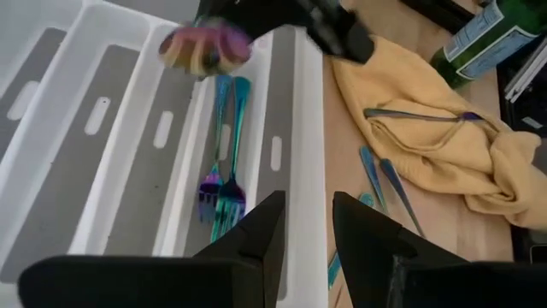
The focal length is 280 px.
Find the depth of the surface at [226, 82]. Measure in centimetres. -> roughly 31.5 centimetres
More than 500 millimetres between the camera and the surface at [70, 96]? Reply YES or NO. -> NO
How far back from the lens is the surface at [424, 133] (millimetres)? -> roughly 358 millimetres
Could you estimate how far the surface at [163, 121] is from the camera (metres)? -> roughly 0.280 metres
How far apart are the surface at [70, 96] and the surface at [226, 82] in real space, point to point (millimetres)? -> roughly 150 millimetres
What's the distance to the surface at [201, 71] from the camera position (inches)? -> roughly 7.0 inches
